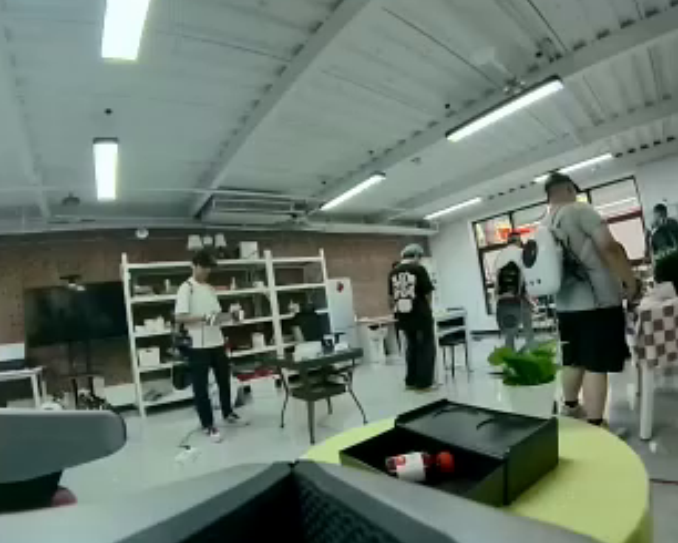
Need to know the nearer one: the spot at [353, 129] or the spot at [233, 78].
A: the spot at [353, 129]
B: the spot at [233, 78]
B: the spot at [233, 78]
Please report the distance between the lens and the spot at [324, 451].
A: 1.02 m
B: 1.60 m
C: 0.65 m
C: 0.65 m
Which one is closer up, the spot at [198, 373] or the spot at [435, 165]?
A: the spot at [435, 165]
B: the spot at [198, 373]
B: the spot at [198, 373]
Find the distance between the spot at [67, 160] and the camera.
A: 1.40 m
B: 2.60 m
B: 2.60 m
